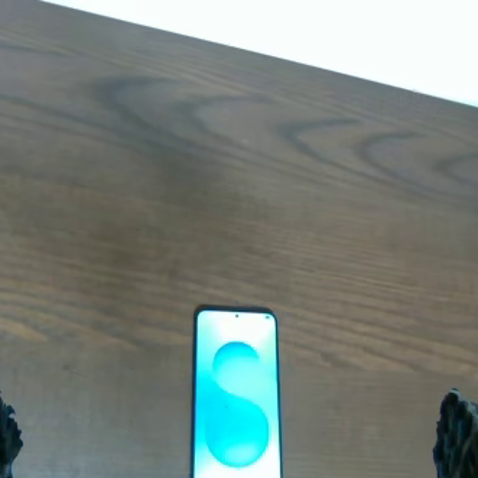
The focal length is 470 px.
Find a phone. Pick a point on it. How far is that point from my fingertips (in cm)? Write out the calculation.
Where the fingertips would meet: pixel (227, 426), depth ≈ 9.5 cm
Phone: pixel (236, 477), depth ≈ 37.8 cm
Ahead = object depth - fingertip depth = 37.8 - 9.5 = 28.3 cm
Right of the fingertips ≈ 0.4 cm
Down from the fingertips ≈ 14.2 cm
Distance = sqrt(ahead^2 + right^2 + down^2) = sqrt(28.3^2 + 0.4^2 + 14.2^2) = 31.7 cm
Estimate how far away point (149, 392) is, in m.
0.390
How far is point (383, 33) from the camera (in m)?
0.516
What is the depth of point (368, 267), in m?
0.485
